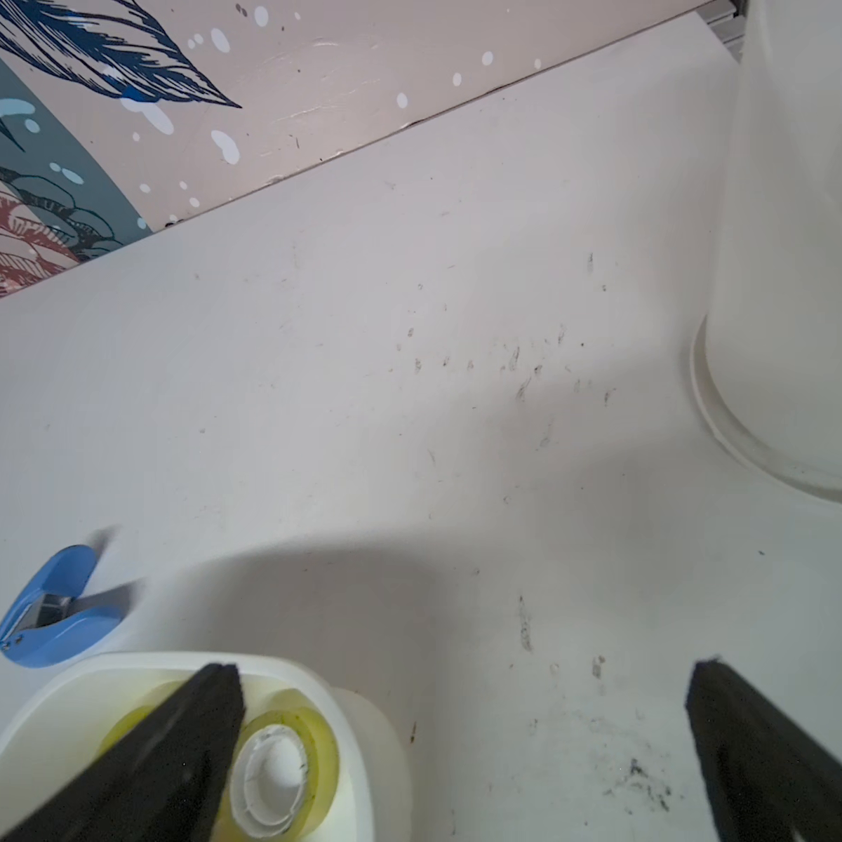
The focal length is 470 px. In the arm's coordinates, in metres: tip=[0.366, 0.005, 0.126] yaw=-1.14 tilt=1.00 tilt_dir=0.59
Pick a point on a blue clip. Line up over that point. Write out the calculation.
Blue clip: pixel (44, 633)
Spot straight below the gripper: (527, 698)
Offset right in the picture ≈ -0.248 m
Offset up in the picture ≈ 0.026 m
Picture right, in the arm's axes = (cos(yaw), sin(yaw)) = (cos(-1.14), sin(-1.14)) = (0.418, -0.909)
Picture up, in the arm's axes = (-sin(yaw), cos(yaw)) = (0.909, 0.418)
Move = offset right × picture right + offset up × picture up = -0.248 × (0.418, -0.909) + 0.026 × (0.909, 0.418) = (-0.080, 0.236) m
New position = tip + move = (0.366, 0.005) + (-0.080, 0.236) = (0.286, 0.241) m
Distance to move = √((-0.080)² + 0.236²) = 0.249 m
Lined up already (within 0.02 m)? 0.249 ≥ 0.02, so no
